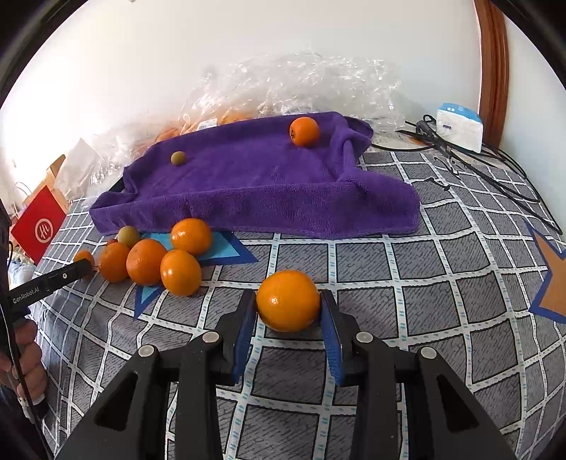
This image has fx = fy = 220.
From the camera's angle, does the orange at pixel (287, 299) head right if it's pushed away from the small fruit at pixel (191, 235)? yes
Suppose the small fruit at pixel (191, 235) is to be moved into the orange at pixel (287, 299)'s column of the photo. Is the needed shift toward the left? no
In a depth map from this camera where larger values mean farther, would the small fruit at pixel (191, 235) have a smaller value than the orange at pixel (287, 299)? no
Sorting items by how far they are from the camera, closest first, does the orange at pixel (287, 299) come after the small fruit at pixel (191, 235)? no
